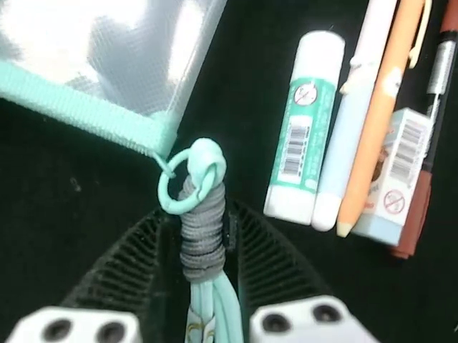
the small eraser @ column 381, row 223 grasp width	1.8 centimeters.
